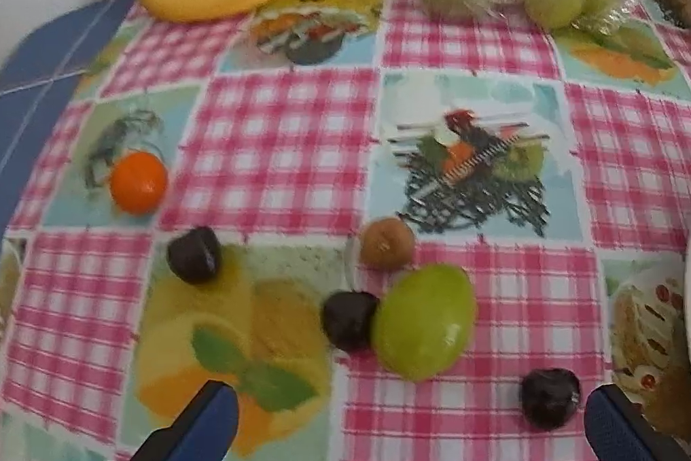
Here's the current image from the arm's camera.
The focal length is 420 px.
Input: If the green mango at (425, 322) is struck on the side facing away from the orange at (138, 181), which way does it get knocked from the camera's view, right or left?
1) right
2) left
Output: 2
Input: Someone told to hand over the left one of the brown kiwi at (386, 244) and the orange at (138, 181), as seen in this photo, gives the brown kiwi at (386, 244). Was that wrong?
1) yes
2) no
Output: 1
